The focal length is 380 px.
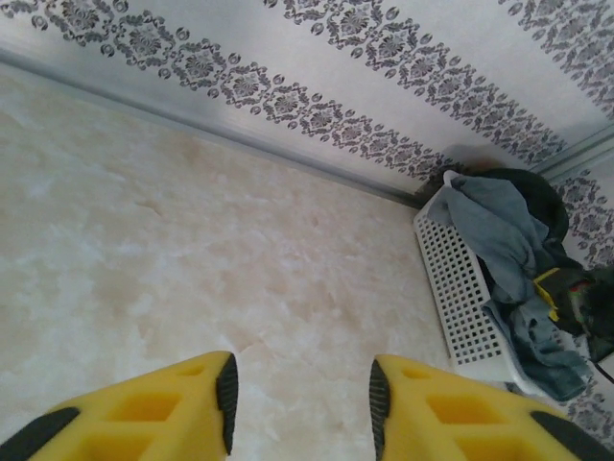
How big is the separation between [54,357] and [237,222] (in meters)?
0.226

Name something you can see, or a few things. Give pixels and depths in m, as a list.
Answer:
- basket [460, 289]: 0.558 m

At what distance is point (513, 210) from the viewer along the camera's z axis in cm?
52.3

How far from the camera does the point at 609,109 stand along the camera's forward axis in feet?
1.936

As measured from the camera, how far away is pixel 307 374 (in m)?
0.413

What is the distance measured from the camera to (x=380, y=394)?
3.33 inches

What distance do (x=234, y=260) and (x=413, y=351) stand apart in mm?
292

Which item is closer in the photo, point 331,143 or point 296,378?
point 296,378

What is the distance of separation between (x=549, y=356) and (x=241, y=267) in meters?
0.399

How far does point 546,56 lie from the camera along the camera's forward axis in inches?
18.84

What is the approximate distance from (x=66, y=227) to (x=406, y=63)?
16.29 inches

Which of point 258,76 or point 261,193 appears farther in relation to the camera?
point 261,193

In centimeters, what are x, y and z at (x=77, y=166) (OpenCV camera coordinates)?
(-21.5, -6.5, 36.0)

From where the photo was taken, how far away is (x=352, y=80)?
47.1cm

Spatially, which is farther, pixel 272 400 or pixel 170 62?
pixel 170 62

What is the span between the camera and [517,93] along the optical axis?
530 mm

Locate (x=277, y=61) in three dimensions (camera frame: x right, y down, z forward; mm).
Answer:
(-26, -197, 432)

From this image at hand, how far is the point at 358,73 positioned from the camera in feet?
1.518
